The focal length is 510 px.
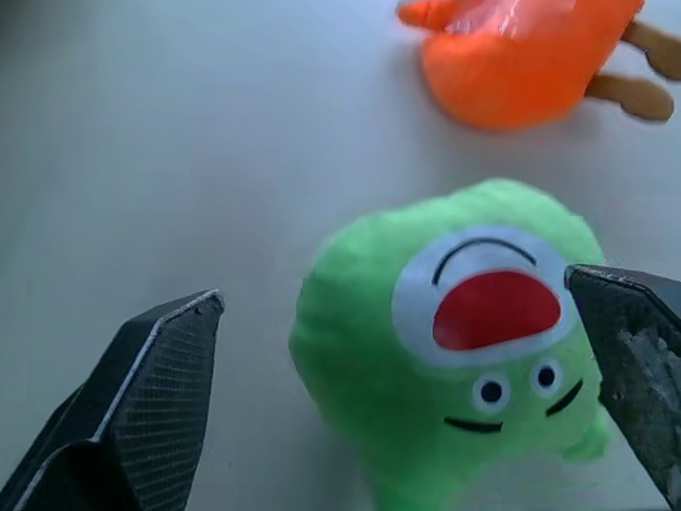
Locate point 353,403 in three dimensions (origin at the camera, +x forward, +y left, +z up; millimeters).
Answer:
(127, -3, -37)

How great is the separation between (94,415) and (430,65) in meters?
0.182

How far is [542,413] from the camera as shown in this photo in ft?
0.401

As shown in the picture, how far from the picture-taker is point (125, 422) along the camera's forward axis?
2.53 inches

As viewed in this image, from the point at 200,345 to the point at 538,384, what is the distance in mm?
79

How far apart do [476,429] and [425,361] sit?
0.071ft

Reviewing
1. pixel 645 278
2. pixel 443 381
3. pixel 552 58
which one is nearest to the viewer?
pixel 645 278

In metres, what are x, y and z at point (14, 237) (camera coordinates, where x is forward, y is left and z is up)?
(0.171, 0.109, 0.006)

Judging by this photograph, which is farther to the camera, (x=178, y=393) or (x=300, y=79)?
(x=300, y=79)

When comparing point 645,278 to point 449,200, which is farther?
point 449,200

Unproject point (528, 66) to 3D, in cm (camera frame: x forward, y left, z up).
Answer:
(18.3, -6.8, 6.9)

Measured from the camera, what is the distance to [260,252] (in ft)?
0.570

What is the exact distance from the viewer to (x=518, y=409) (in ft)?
0.396

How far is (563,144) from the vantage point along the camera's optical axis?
0.207 m

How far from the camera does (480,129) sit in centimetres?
20.7

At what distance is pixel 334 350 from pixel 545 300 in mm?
53

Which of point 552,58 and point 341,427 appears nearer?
point 341,427

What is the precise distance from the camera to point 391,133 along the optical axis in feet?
0.664

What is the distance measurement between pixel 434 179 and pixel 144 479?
154 millimetres

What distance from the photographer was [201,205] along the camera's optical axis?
0.181 m

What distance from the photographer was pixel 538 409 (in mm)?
122

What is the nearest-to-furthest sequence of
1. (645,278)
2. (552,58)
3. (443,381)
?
(645,278) < (443,381) < (552,58)

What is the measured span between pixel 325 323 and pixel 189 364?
4.6 centimetres
